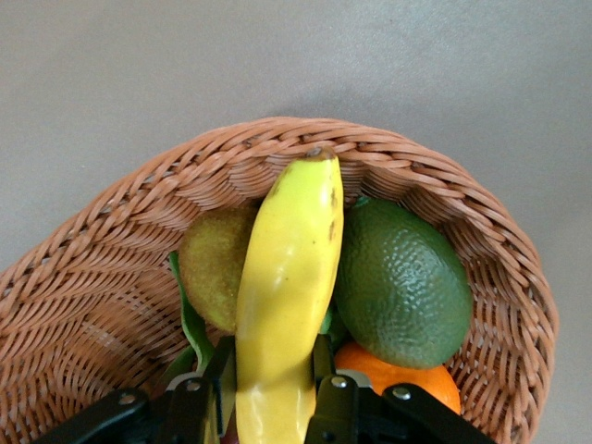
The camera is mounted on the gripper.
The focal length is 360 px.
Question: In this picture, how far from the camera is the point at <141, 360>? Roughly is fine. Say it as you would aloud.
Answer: Two hundred thirty-four millimetres.

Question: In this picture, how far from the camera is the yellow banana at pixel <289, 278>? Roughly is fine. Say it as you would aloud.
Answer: One hundred forty-one millimetres.

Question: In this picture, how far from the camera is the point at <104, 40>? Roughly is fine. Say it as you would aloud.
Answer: Two hundred one millimetres.

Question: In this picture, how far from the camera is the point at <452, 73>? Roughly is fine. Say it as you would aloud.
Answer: Two hundred three millimetres.

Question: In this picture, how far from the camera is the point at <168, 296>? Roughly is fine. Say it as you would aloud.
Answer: Two hundred twenty-four millimetres.

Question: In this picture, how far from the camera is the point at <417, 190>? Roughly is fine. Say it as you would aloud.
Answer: One hundred fifty-two millimetres.

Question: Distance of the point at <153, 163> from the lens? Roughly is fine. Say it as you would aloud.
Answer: One hundred fifty-one millimetres.

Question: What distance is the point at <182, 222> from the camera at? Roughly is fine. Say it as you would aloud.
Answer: One hundred eighty-three millimetres.

